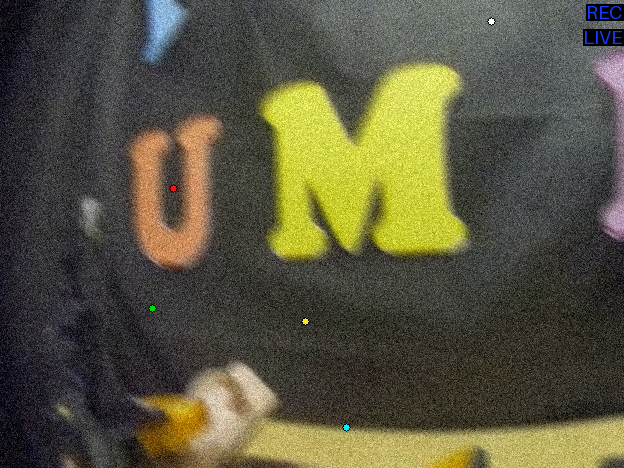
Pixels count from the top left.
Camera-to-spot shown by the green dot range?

99.9 cm.

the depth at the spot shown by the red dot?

94.0 cm.

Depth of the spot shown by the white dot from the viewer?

68.4 cm.

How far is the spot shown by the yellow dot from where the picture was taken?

85.3 cm.

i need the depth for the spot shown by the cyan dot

87.6 cm.

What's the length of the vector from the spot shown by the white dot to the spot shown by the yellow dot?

62.8 cm.

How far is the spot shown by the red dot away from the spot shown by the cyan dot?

59.6 cm.

